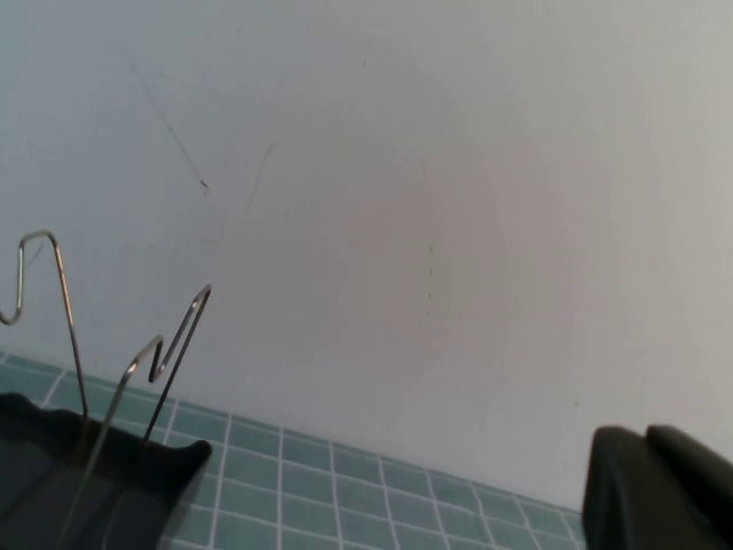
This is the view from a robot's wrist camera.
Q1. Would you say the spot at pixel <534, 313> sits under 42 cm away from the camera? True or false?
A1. false

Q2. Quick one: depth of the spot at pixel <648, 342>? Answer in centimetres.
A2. 65.9 cm

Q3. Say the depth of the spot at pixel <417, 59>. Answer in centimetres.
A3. 54.7 cm

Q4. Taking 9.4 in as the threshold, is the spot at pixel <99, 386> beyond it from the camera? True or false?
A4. true

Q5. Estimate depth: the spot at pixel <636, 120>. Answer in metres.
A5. 0.583 m

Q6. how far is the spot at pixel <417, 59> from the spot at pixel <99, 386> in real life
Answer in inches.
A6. 14.9 in

